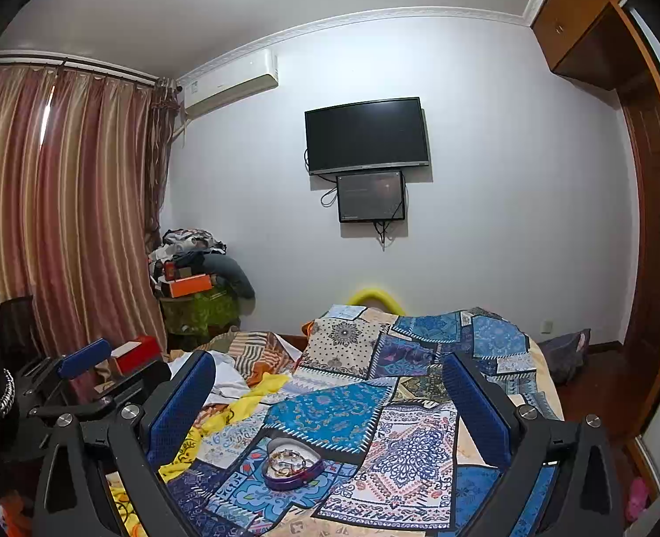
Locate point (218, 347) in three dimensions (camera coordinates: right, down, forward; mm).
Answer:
(-561, 397, 1253)

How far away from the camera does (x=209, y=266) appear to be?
1684mm

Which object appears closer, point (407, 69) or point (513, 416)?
point (513, 416)

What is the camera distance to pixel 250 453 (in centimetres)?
39.7

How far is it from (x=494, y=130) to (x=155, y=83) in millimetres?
2727

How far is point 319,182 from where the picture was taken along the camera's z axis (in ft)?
5.561

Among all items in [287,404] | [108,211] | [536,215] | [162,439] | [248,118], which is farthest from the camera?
[248,118]

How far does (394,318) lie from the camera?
41.77 inches

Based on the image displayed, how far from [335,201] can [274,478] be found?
1.561 meters

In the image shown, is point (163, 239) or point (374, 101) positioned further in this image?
point (163, 239)

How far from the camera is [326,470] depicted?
0.364m

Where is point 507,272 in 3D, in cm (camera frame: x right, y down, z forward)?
(111.0, 1.5, 143.6)

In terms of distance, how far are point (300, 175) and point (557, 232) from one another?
68.56 inches

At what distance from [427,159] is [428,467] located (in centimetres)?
149.7

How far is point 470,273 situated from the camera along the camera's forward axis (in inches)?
59.64

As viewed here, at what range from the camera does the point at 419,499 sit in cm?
24.8

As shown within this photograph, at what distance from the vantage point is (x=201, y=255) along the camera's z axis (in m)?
1.675

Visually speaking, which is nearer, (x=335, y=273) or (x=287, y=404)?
(x=287, y=404)

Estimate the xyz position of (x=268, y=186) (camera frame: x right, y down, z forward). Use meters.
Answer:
(-0.423, -0.570, 1.800)

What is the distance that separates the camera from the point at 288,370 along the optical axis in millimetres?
935

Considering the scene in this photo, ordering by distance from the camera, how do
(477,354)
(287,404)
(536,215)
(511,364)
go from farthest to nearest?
1. (536,215)
2. (477,354)
3. (511,364)
4. (287,404)

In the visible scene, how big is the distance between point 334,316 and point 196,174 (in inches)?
70.50

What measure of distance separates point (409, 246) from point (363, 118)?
0.833 m
